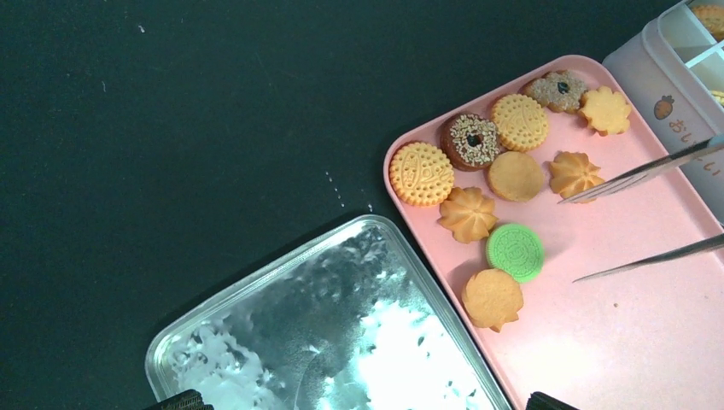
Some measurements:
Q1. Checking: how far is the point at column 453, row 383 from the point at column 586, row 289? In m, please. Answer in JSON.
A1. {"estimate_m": 0.124}

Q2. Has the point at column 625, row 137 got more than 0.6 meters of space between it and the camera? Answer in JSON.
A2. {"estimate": false}

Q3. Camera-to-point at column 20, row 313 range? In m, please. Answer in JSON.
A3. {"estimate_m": 0.236}

